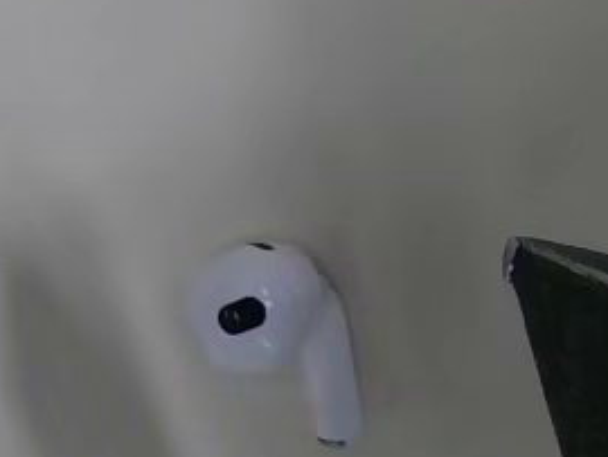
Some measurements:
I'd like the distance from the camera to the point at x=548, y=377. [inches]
3.9
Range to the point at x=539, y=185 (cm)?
11.1
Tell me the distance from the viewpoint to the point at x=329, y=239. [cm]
11.0
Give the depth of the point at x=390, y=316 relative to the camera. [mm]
114
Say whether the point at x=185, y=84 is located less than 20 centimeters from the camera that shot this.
Yes.
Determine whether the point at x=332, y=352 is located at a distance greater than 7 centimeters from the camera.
Yes.
